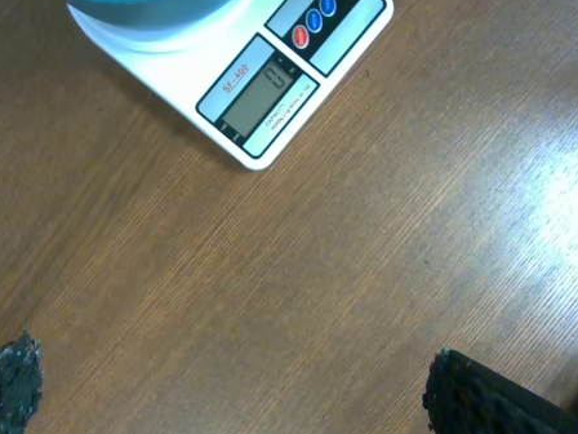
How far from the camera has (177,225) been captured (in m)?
0.291

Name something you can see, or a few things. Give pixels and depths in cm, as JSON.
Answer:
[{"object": "scale", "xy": [259, 87], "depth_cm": 28.3}]

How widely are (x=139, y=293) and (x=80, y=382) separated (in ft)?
0.246

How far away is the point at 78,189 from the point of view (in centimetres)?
28.9

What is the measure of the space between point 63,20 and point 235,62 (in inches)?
5.68

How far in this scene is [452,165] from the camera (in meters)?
0.304

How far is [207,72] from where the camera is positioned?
0.279m

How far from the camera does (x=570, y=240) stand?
0.303 metres

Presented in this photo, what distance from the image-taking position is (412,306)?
0.963ft

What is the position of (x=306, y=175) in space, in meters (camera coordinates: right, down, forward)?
(0.011, -0.029, 0.298)

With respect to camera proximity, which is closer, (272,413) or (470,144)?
(272,413)

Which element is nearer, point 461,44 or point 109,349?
point 109,349

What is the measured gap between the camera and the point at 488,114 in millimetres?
309

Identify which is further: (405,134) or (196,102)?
(405,134)

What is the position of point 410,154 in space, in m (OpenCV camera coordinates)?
(0.083, -0.044, 0.303)

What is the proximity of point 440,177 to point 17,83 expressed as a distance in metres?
0.318

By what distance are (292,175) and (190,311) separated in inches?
4.69

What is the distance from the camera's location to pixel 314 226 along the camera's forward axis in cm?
29.5
